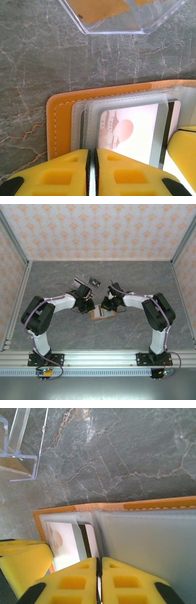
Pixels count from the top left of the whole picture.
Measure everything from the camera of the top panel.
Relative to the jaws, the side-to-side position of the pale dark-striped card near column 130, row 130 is 2.0 cm to the right.
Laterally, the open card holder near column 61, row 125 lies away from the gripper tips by 1.4 cm to the left.
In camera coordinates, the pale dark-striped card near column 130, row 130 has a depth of 10.0 cm.
